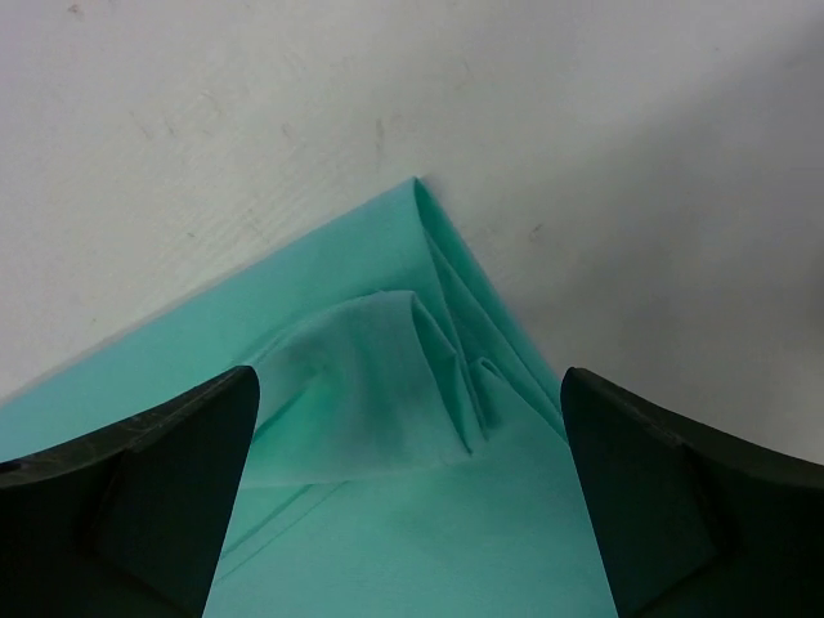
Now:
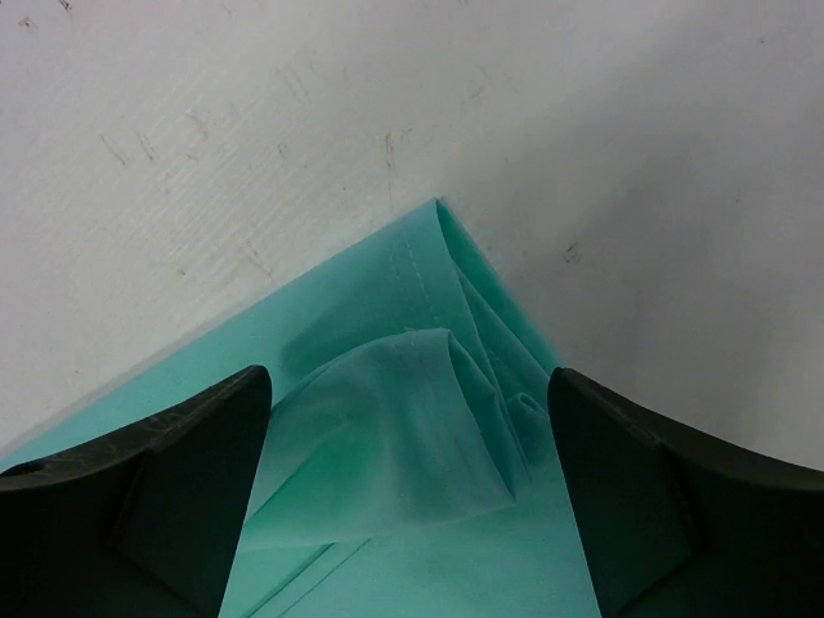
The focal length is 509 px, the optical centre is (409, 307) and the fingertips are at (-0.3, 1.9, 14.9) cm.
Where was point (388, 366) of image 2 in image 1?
[359, 324]
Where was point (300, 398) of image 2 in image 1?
[282, 350]
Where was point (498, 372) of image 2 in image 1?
[463, 338]
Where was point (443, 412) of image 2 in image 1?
[406, 370]
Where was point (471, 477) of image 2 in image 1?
[431, 431]
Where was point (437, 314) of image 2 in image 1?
[407, 279]
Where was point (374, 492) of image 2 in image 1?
[342, 440]
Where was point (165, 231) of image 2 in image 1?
[179, 197]
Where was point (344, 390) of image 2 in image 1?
[321, 345]
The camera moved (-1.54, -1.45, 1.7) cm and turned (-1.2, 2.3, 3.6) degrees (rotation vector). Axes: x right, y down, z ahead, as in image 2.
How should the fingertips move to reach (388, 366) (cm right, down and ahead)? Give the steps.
In image 1: (359, 324)
Lens distortion: small
Without the rotation = (359, 324) rotated by (1.2, -2.3, -3.6) degrees = (339, 317)
Parallax in x = 339 − 388 = -49 px
Pixels from centre = 339 − 409 = -70 px
Depth = (focal length × move right − pixels from centre × move ahead) ÷ parallax = (509 × (-1.54) − (-70) × 1.7) ÷ (-49) = (-783.86 − (-119)) ÷ (-49) = -664.86 ÷ (-49) = 13.6 cm
Right of the camera = (x − centre x) × depth ÷ focal length = (388 − 409) × 13.6 ÷ 509 = -0.6 cm
Down from the camera = (y − centre y) × depth ÷ focal length = (366 − 307) × 13.6 ÷ 509 = 1.6 cm
From the fingertips = (right, down, depth) − fingertips = (-0.6, 1.6, 13.6) − (-0.3, 1.9, 14.9) = (-0.3, -0.3, -1.3) cm
Between the fingers? maybe
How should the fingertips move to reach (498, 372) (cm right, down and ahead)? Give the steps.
In image 1: (463, 338)
Lens distortion: small
Without the rotation = (463, 338) rotated by (1.2, -2.3, -3.6) degrees = (444, 324)
Parallax in x = 444 − 498 = -54 px
Pixels from centre = 444 − 409 = 35 px
Depth = (focal length × move right − pixels from centre × move ahead) ÷ parallax = (509 × (-1.54) − 35 × 1.7) ÷ (-54) = (-783.86 − 59.5) ÷ (-54) = -843.36 ÷ (-54) = 15.6 cm
Right of the camera = (x − centre x) × depth ÷ focal length = (498 − 409) × 15.6 ÷ 509 = 2.7 cm
Down from the camera = (y − centre y) × depth ÷ focal length = (372 − 307) × 15.6 ÷ 509 = 2.0 cm
From the fingertips = (right, down, depth) − fingertips = (2.7, 2.0, 15.6) − (-0.3, 1.9, 14.9) = (3.0, 0.1, 0.7) cm
Between the fingers? maybe
